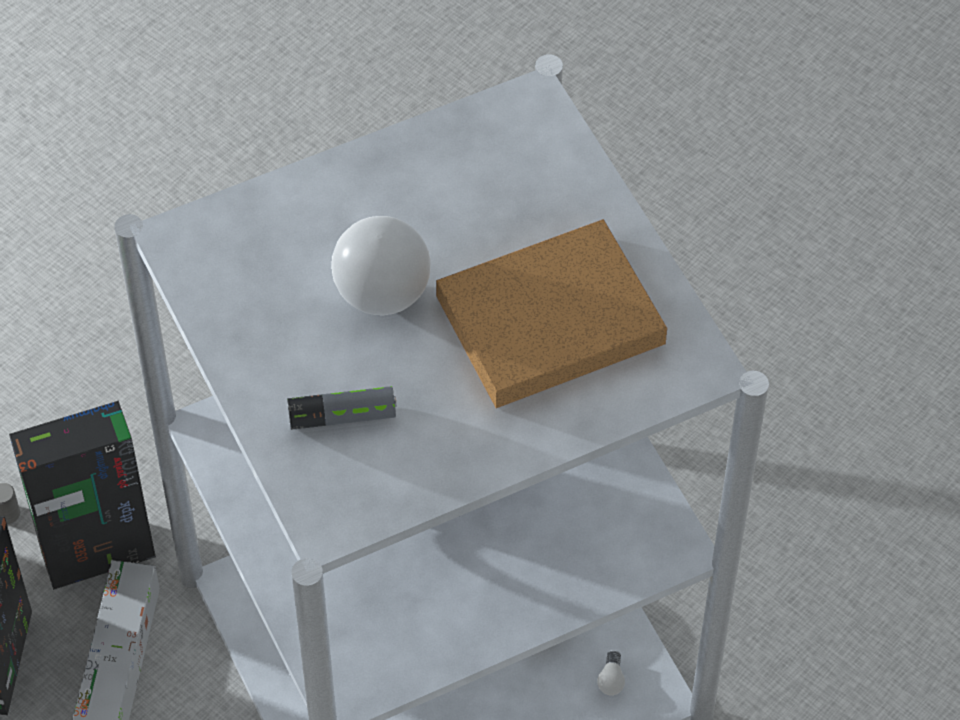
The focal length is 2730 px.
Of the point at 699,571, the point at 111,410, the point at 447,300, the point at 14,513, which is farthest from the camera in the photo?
the point at 14,513

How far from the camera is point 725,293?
2481 millimetres

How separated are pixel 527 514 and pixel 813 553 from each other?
0.38 m

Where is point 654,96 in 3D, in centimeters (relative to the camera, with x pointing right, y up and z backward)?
(16.7, 25.1, -260.6)

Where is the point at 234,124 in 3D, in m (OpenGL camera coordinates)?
(-0.233, 0.223, -2.586)

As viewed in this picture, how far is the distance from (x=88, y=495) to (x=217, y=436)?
0.17 meters

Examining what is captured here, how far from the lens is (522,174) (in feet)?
6.29

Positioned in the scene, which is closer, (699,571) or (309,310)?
(309,310)

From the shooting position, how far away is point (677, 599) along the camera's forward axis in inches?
90.93

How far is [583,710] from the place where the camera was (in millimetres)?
2241

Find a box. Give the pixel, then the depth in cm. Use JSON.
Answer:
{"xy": [550, 313], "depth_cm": 182.8}

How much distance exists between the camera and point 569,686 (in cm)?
225.3

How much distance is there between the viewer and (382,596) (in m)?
2.02

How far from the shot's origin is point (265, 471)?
178.5 cm

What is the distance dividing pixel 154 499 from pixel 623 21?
68.3 centimetres

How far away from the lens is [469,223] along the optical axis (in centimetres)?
189.5

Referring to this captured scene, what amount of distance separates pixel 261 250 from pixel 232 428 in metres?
0.14

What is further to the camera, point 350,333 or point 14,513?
point 14,513
